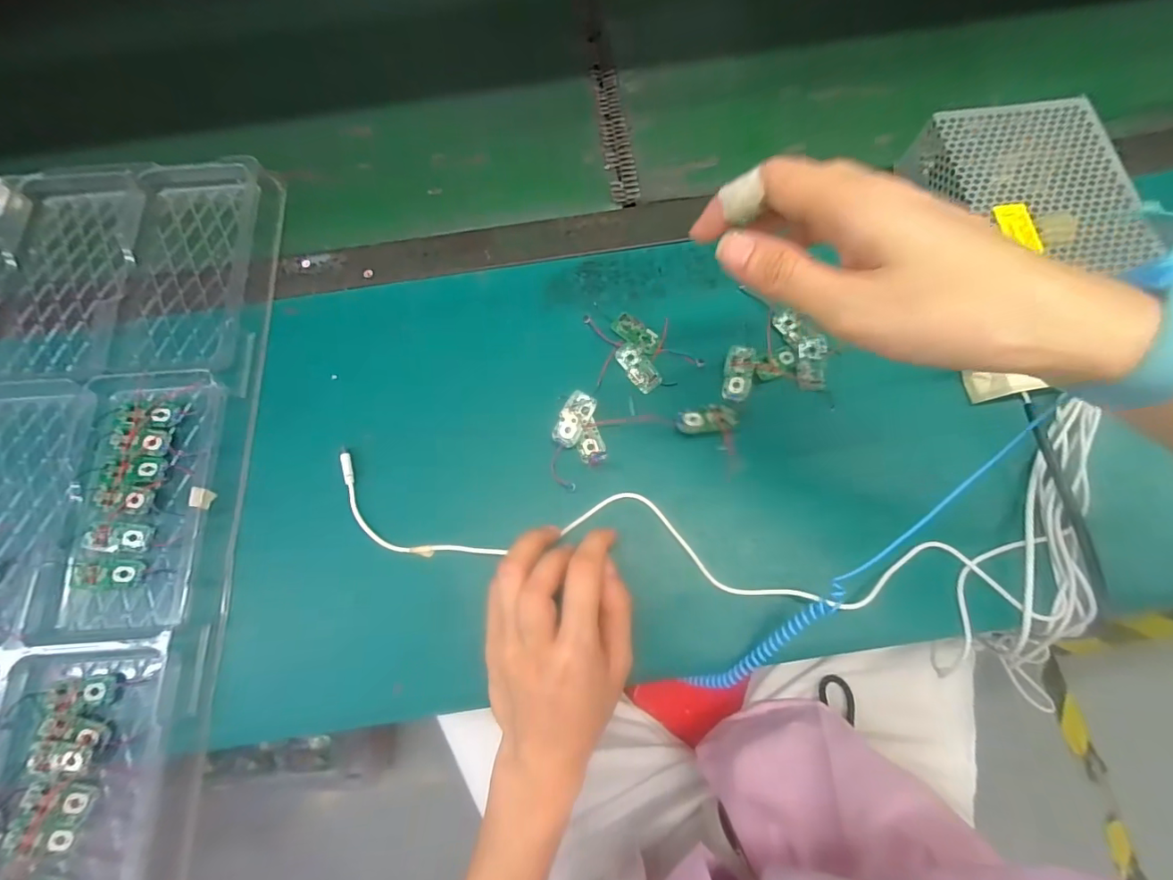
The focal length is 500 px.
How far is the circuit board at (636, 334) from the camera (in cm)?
36.3
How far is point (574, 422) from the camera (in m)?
0.34
